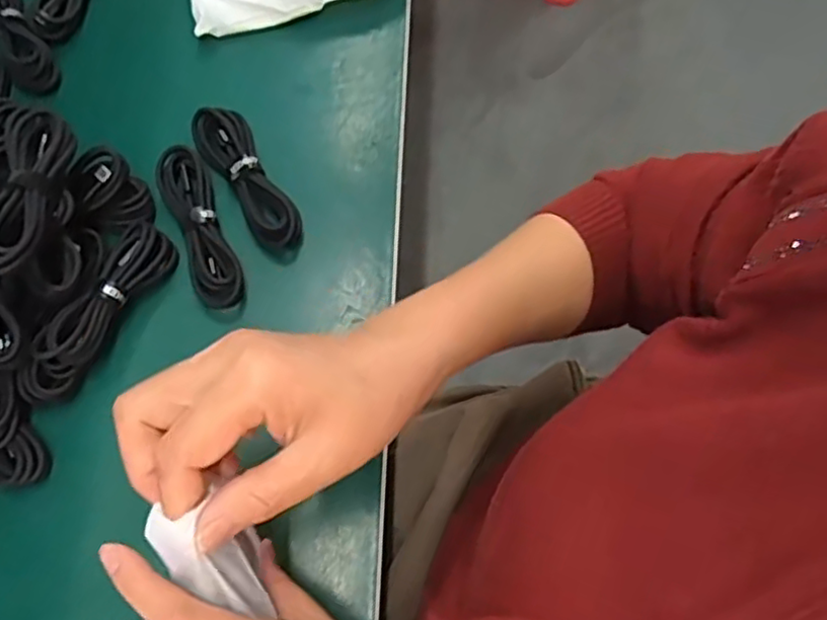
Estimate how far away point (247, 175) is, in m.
0.441
